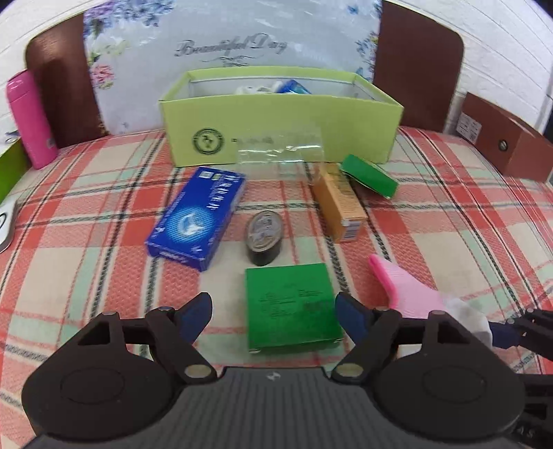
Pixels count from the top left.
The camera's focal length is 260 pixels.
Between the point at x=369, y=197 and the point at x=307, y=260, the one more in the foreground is the point at x=307, y=260.
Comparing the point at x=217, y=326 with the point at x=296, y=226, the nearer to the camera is the point at x=217, y=326.
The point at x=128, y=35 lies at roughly 26.0 centimetres from the camera.
